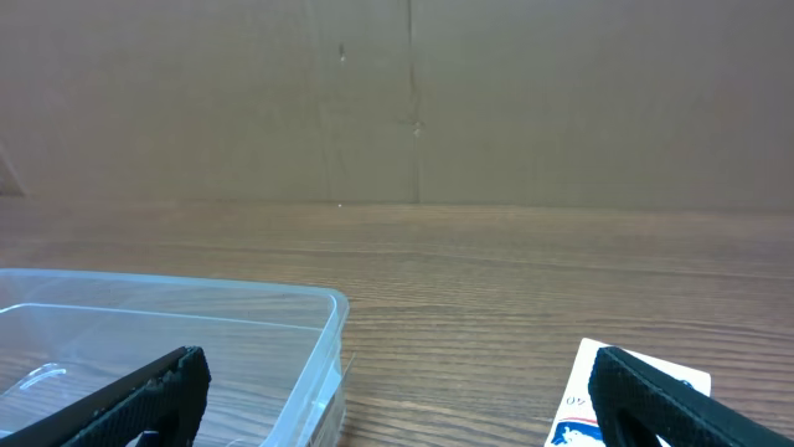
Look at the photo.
Operator: Is the target, the container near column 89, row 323, left or right of where the fingers are?
a. right
b. left
Robot: b. left
Operator: Along the line the hand is pointing, how far ahead of the fingertips does the container lie?
a. 379mm
b. 102mm
c. 197mm
d. 730mm
Robot: c. 197mm
